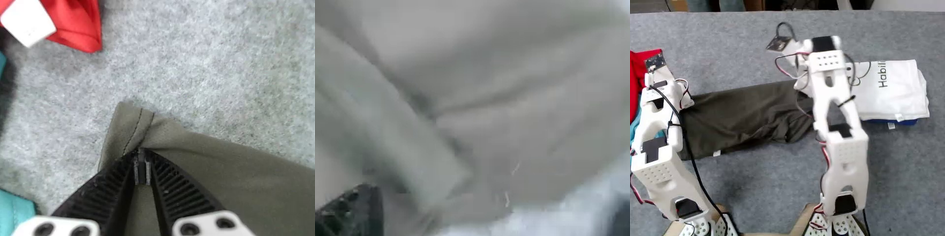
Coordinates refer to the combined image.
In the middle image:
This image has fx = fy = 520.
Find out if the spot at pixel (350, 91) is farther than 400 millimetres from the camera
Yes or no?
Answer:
No.
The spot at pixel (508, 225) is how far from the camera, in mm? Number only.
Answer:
210
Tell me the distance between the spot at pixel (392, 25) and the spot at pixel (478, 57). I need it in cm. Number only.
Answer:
2.9
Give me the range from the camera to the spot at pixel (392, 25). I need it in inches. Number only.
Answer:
6.5
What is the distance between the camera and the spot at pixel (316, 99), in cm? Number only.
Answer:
16.8
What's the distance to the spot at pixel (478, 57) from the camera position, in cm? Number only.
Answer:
17.0
